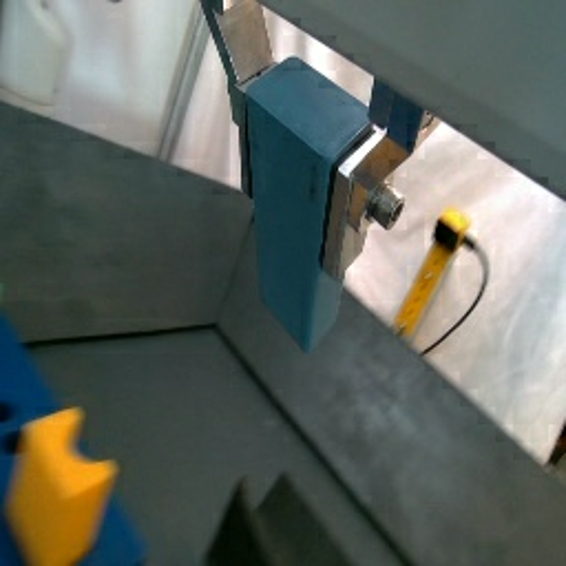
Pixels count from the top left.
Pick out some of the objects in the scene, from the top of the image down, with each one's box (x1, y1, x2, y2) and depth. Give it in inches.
- blue plastic board: [248, 57, 369, 349]; 4.7 in
- dark grey metal part: [0, 104, 252, 340]; 18.0 in
- yellow plastic part: [394, 208, 471, 338]; 23.3 in
- dark grey metal part: [219, 237, 566, 566]; 18.9 in
- yellow plastic part: [7, 409, 117, 566]; 7.5 in
- dark grey metal part: [208, 475, 352, 566]; 14.3 in

